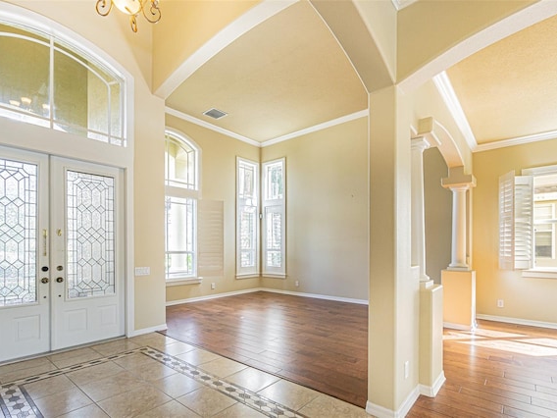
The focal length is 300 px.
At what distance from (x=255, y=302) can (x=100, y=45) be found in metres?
5.15

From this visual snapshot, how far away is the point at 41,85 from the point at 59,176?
43.0 inches

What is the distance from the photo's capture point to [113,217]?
4190mm

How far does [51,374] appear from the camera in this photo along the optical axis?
10.0ft

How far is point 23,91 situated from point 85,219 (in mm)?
1609

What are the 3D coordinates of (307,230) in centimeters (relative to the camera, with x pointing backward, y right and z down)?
(-710, 68, 49)

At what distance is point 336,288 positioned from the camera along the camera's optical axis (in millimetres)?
6527

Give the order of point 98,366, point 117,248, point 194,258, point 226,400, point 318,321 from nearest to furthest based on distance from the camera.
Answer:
1. point 226,400
2. point 98,366
3. point 117,248
4. point 318,321
5. point 194,258

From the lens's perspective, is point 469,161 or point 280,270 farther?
point 280,270

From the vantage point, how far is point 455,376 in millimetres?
3123

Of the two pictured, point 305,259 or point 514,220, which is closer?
point 514,220

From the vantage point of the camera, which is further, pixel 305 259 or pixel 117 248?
pixel 305 259

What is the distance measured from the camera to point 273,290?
7717 millimetres

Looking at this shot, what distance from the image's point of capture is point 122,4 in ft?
7.89

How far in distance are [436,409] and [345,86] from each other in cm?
445

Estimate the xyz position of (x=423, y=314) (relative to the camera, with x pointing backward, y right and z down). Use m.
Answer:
(-2.82, 1.34, 0.98)

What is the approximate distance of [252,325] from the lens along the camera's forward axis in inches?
189

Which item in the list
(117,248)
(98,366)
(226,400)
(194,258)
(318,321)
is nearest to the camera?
(226,400)

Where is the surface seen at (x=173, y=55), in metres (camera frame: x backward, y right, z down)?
(-4.17, -1.44, -2.10)

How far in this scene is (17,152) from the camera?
3.44 m

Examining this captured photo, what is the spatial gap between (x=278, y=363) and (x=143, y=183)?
3.07m

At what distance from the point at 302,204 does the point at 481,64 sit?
452 centimetres

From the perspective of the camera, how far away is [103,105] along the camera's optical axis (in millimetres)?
4246
